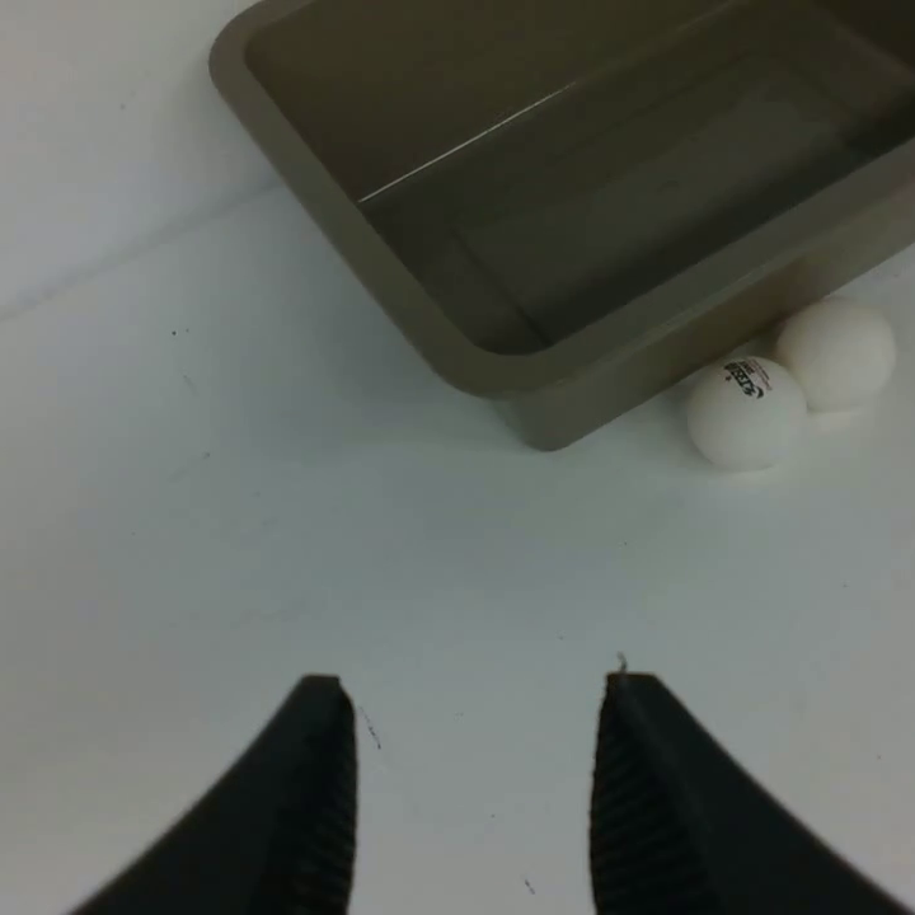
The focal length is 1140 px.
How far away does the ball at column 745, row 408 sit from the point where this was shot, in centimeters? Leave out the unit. 38.4
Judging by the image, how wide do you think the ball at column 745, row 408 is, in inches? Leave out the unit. 1.5
